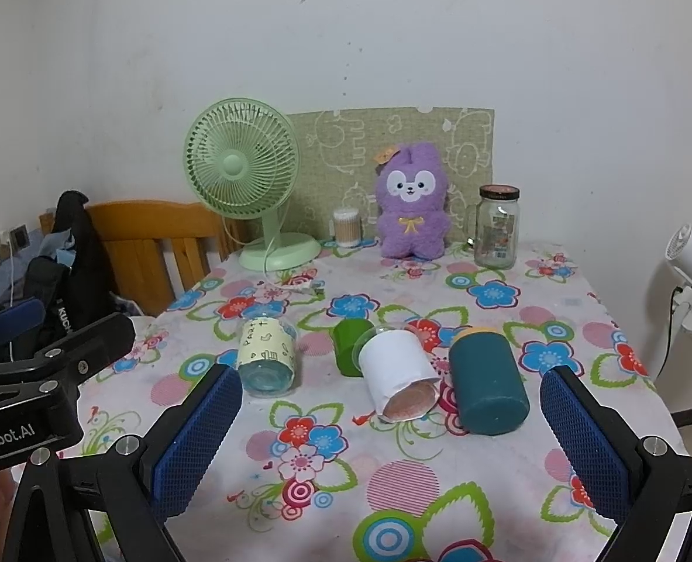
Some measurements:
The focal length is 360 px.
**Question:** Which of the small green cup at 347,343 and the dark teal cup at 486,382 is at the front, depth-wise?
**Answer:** the dark teal cup

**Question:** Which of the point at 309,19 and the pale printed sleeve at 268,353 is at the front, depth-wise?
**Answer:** the pale printed sleeve at 268,353

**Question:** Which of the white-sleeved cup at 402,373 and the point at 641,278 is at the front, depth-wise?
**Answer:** the white-sleeved cup at 402,373

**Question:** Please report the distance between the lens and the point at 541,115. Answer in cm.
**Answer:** 58.4 centimeters

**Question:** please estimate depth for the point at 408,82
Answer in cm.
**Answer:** 62.6 centimeters

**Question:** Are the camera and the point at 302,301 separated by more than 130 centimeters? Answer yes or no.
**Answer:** no

